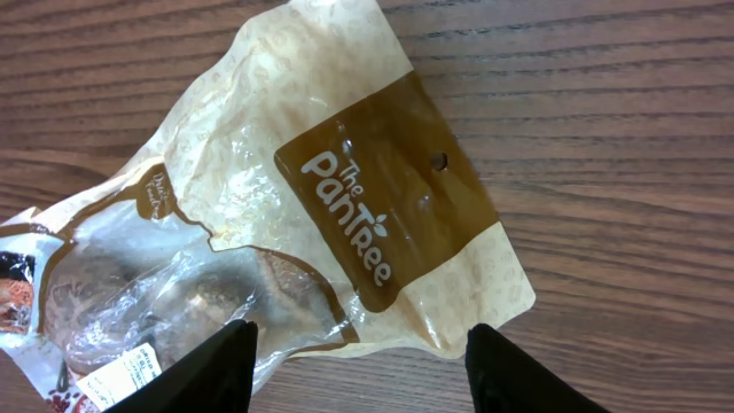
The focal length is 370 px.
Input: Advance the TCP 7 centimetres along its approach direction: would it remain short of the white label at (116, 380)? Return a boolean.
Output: False
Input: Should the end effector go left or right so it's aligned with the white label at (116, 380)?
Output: left
